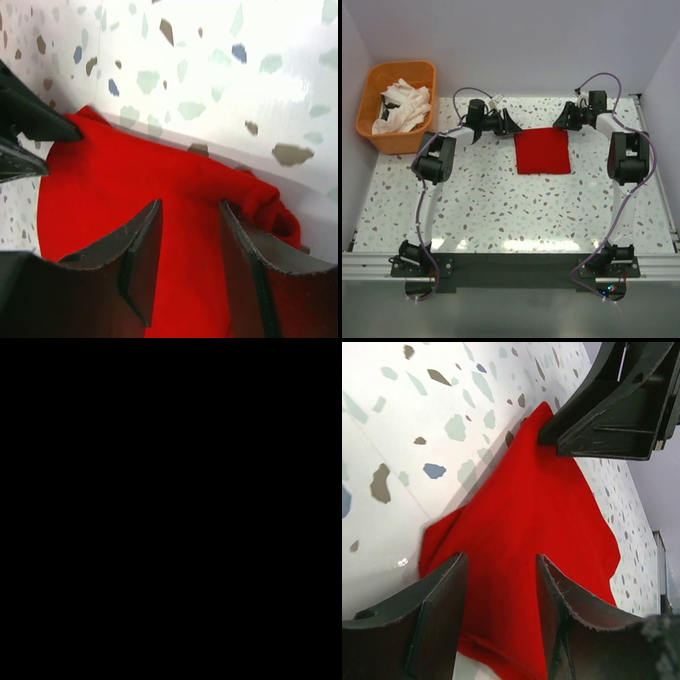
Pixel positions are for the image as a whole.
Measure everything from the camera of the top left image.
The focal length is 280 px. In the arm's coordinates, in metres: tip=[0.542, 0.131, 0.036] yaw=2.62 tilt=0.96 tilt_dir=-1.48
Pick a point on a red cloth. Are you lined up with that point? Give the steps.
Red cloth: at (117, 190)
Spot straight below the gripper: (206, 201)
Error right in the image: about -0.084 m
Error up in the image: about -0.004 m
Image right, in the arm's axes = (cos(yaw), sin(yaw)) = (cos(2.62), sin(2.62)) = (-0.867, 0.498)
Image up, in the arm's axes = (-sin(yaw), cos(yaw)) = (-0.498, -0.867)
Move = error right * image right + error up * image up = -0.084 * (-0.867, 0.498) + (-0.004) * (-0.498, -0.867) = (0.075, -0.038) m
Target = tip + move = (0.542, 0.131) + (0.075, -0.038) = (0.617, 0.093) m
Length of the move = sqrt(0.075^2 + (-0.038)^2) = 0.084 m
Lined up (within 0.02 m)? 0.084 >= 0.02, so no
